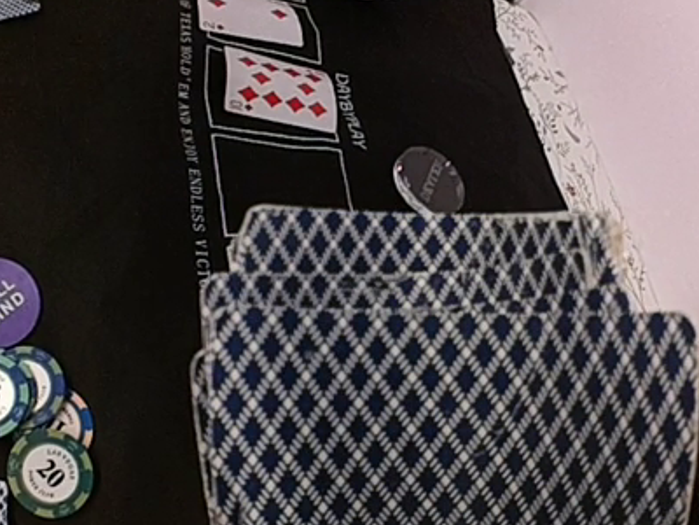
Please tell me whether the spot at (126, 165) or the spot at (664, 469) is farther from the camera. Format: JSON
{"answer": "spot at (126, 165)"}
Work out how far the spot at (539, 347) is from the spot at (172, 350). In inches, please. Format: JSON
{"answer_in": 10.2}
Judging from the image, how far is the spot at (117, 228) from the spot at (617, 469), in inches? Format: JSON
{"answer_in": 11.6}
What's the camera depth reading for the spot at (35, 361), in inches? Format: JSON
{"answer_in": 9.9}
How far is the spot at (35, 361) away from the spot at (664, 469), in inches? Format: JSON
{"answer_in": 10.6}
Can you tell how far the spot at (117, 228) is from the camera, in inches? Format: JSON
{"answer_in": 12.0}
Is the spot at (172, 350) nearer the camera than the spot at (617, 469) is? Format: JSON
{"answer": false}
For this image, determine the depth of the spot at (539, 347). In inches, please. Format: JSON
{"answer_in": 2.4}
